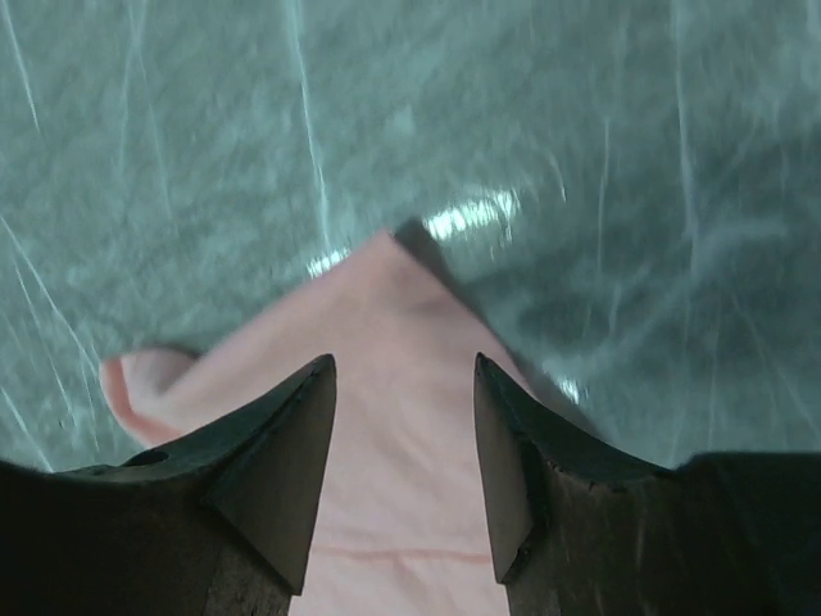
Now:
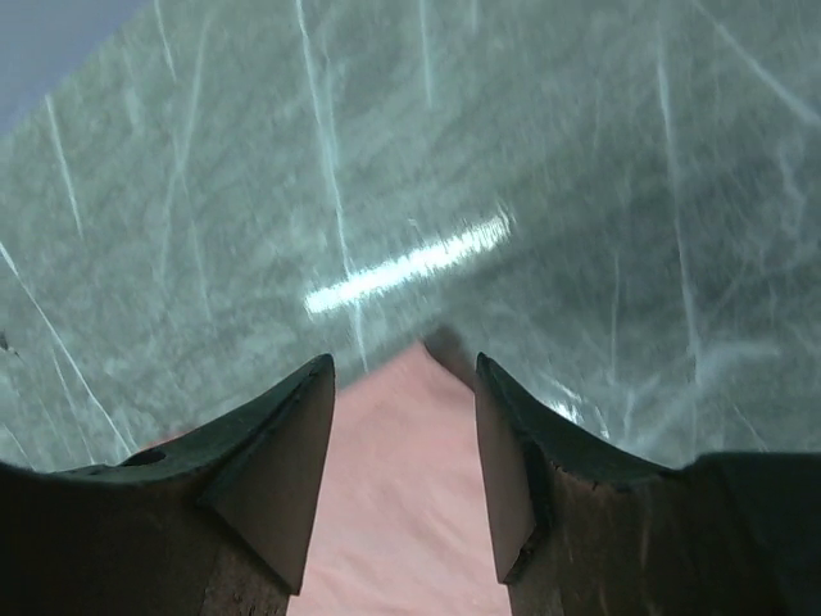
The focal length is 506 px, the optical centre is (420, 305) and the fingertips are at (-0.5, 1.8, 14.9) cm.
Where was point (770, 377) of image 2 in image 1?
[775, 263]
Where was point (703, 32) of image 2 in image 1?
out of view
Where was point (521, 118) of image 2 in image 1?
out of view
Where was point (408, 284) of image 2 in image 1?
[377, 168]
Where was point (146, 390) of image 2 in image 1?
[109, 300]
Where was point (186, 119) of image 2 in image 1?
out of view
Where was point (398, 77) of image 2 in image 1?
out of view
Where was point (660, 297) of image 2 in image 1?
[655, 173]
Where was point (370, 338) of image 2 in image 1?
[335, 230]
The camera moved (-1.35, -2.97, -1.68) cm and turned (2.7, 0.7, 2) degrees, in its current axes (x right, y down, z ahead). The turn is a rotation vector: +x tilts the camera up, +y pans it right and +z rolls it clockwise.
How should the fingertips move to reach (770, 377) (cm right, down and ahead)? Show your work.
Match in image 1: (775, 263)
Lens distortion: small
Corrected for the turn = (775, 263) rotated by (-2.7, -0.7, -2) degrees = (763, 275)
Parallax in y = 275 − 377 = -102 px
Pixels from centre = 275 − 305 = -30 px
Depth = (focal length × move down − pixels from centre × move ahead) / parallax = (506 × (-2.97) − (-30) × (-1.68)) / (-102) = (-1502.82 − 50.4) / (-102) = -1553.22 / (-102) = 15.2 cm
Right of the camera = (x − centre x) × depth / focal length = (770 − 420) × 15.2 / 506 = 10.5 cm
Down from the camera = (y − centre y) × depth / focal length = (377 − 305) × 15.2 / 506 = 2.2 cm
From the fingertips = (right, down, depth) − fingertips = (10.5, 2.2, 15.2) − (-0.5, 1.8, 14.9) = (11.0, 0.4, 0.3) cm
Between the fingers? no
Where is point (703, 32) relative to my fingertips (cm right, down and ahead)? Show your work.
Match in image 1: out of view, so can't triangulate
Depth by eye ≈ 13.3 cm
Right of the camera = (x − centre x) × depth / focal length = (703 − 420) × 13.3 / 506 = 7.4 cm
Down from the camera = (y − centre y) × depth / focal length = (32 − 305) × 13.3 / 506 = -7.2 cm
From the fingertips = (right, down, depth) − fingertips = (7.4, -7.2, 13.3) − (-0.5, 1.8, 14.9) = (7.9, -9.0, -1.6) cm
Between the fingers? no
